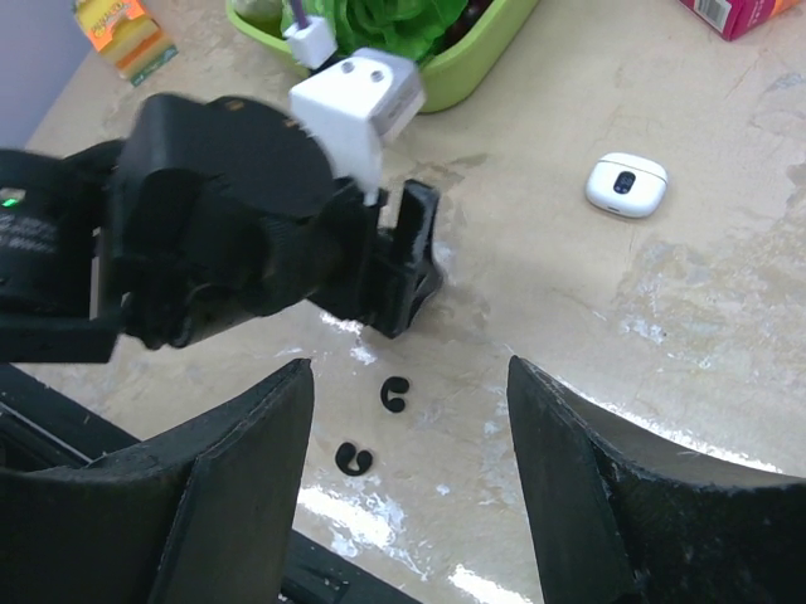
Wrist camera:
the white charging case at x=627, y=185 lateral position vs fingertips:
right 16 cm
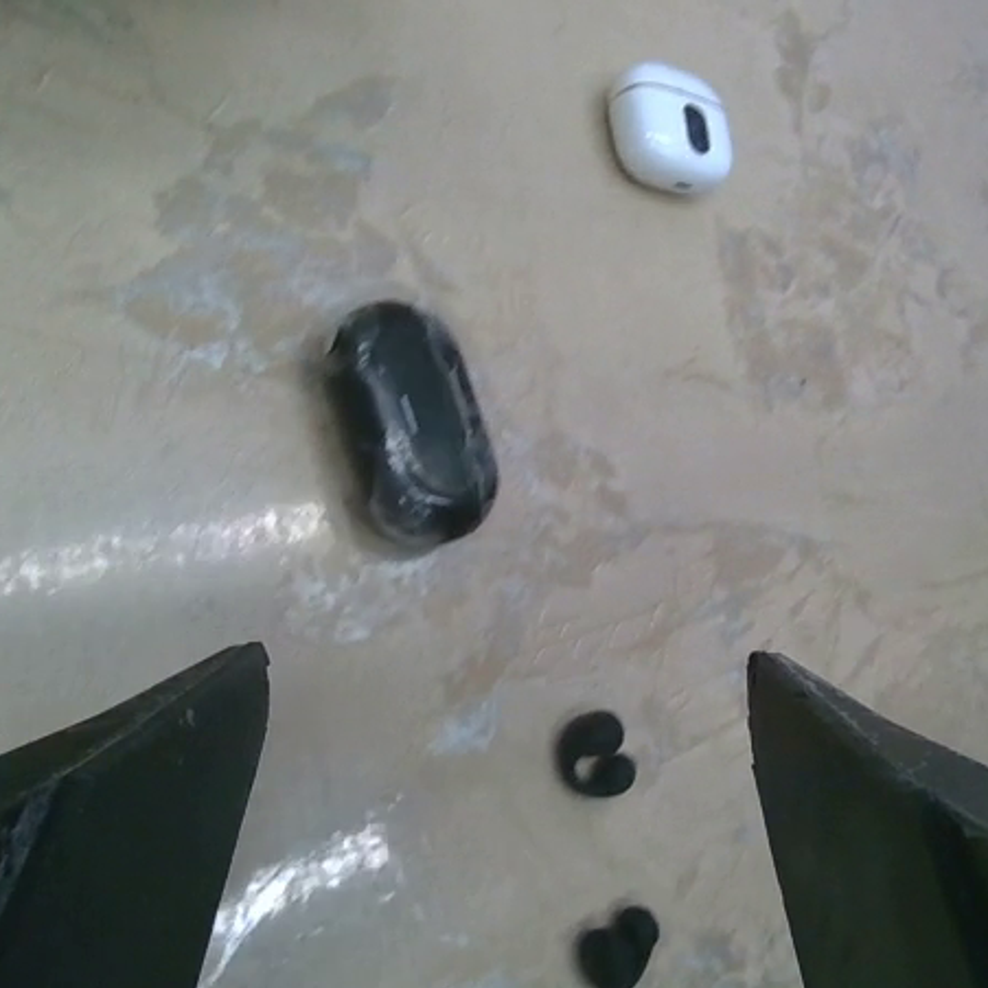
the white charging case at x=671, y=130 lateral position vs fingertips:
right 5 cm
